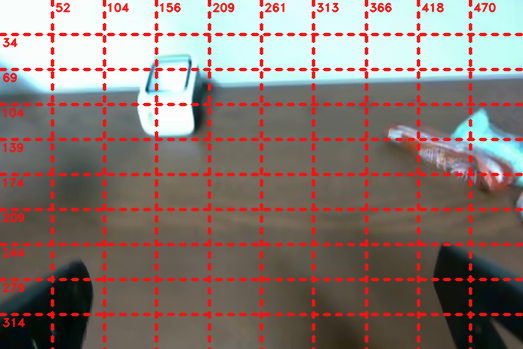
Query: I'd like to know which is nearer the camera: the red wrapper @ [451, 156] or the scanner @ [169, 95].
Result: the red wrapper
